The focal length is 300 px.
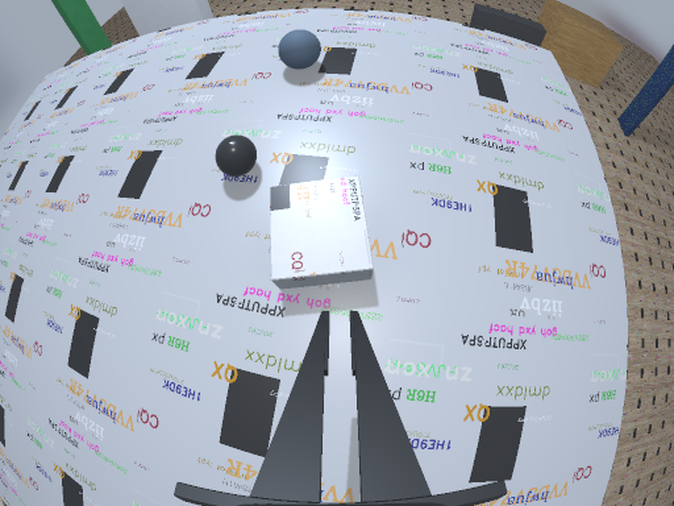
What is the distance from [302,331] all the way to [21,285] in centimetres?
44.8

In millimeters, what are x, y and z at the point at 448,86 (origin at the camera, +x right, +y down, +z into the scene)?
(145, -218, 331)

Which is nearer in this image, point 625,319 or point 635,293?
point 625,319

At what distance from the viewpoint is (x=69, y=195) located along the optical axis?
313 mm

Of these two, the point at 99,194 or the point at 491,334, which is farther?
the point at 99,194

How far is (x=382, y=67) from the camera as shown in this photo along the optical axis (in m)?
0.347

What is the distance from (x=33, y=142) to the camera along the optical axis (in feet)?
1.266

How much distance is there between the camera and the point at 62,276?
269 mm

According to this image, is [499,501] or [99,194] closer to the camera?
[499,501]

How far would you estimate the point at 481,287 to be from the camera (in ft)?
0.795

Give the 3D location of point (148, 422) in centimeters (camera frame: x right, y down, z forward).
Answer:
(-17.9, 16.0, 21.2)

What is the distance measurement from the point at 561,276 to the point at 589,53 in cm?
257.2

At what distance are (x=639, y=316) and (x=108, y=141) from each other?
7.010 feet

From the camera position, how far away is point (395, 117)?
1.025 ft

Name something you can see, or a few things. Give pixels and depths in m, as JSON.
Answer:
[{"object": "ball", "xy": [236, 156], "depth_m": 0.259}, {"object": "box", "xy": [319, 233], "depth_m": 0.233}]

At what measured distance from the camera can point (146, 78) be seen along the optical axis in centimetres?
39.0

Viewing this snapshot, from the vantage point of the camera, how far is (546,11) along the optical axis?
4.567 feet

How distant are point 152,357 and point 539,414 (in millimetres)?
361
